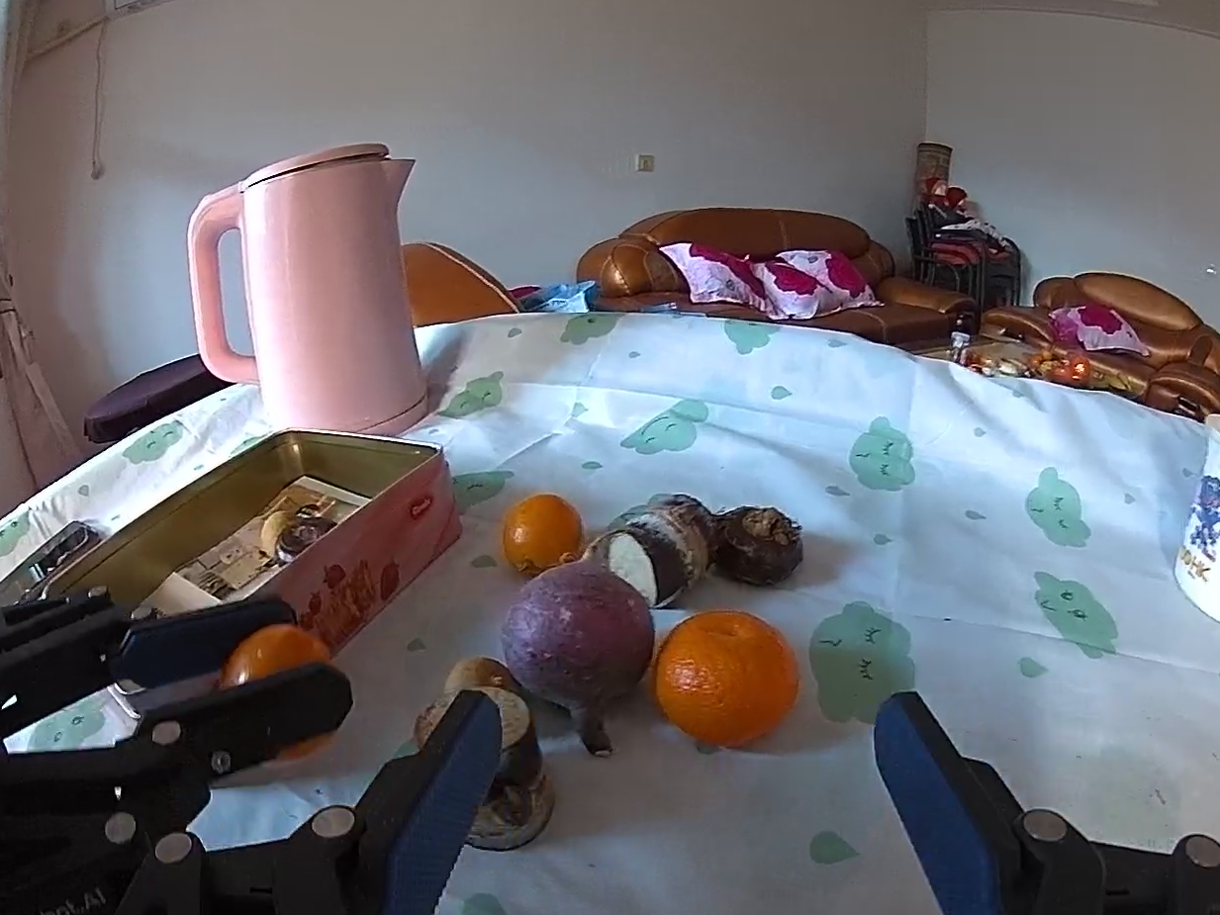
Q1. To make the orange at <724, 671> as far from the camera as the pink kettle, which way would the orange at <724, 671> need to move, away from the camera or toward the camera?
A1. away from the camera

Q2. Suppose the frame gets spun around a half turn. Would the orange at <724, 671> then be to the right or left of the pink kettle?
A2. left

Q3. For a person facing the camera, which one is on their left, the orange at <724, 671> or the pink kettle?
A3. the orange

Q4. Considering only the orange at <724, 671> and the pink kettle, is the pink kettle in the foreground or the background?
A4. the background

